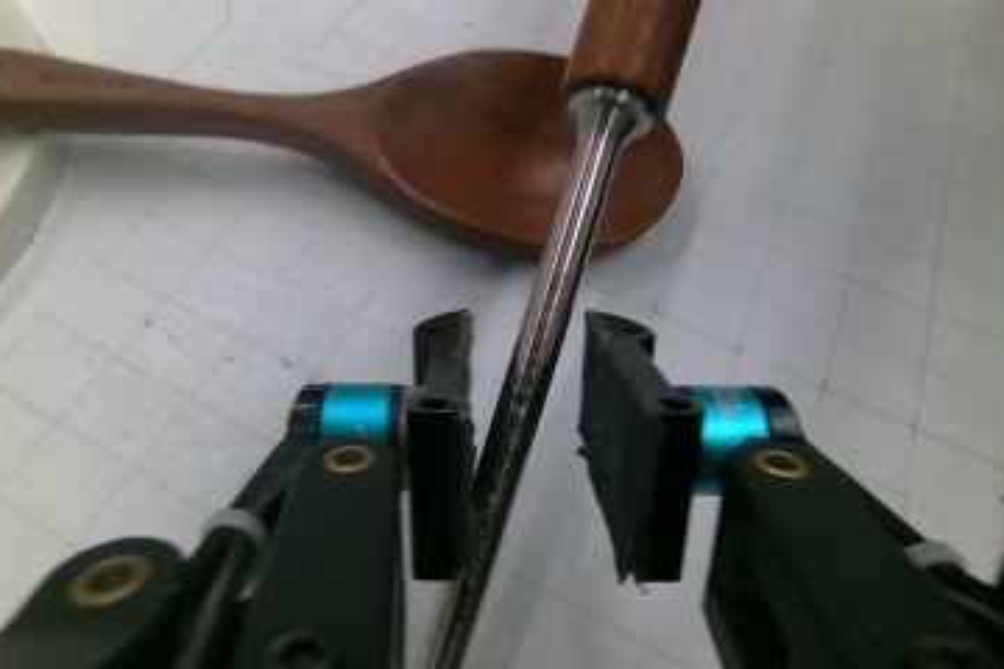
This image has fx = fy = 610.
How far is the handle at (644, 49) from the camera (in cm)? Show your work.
Real size: about 2.0 cm
Opposite edges: (578, 33), (681, 59)
Apparent size = sqrt((681 - 578)^2 + (59 - 33)^2) = 106 px
Depth = focal length * real size / apparent size = 610 * 2.0 / 106 = 11.5 cm
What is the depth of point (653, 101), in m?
0.111
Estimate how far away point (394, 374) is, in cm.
15.4
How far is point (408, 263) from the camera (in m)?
0.171
